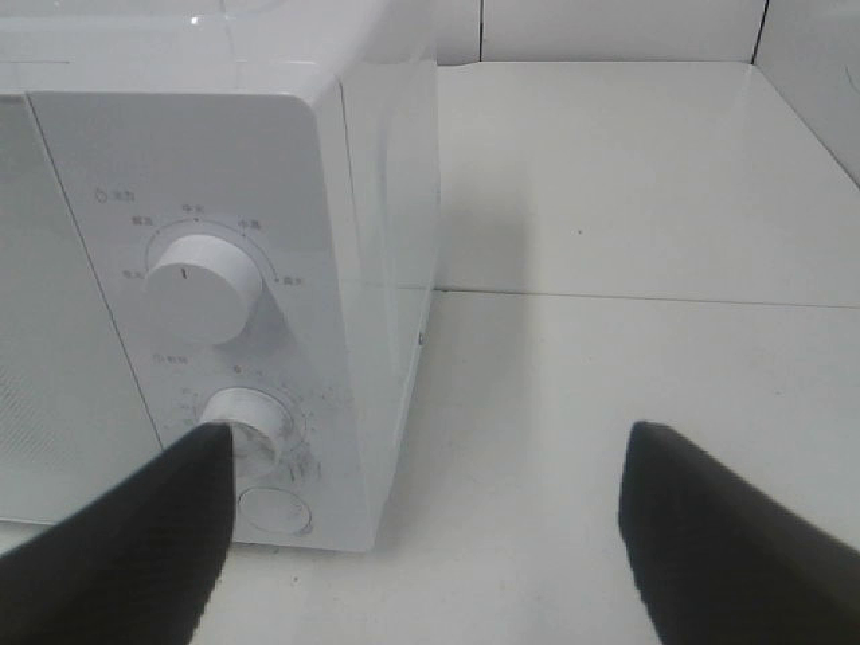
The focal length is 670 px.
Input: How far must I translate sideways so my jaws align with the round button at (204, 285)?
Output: 74 millimetres to the left
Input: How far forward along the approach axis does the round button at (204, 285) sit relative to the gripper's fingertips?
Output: Approx. 116 millimetres
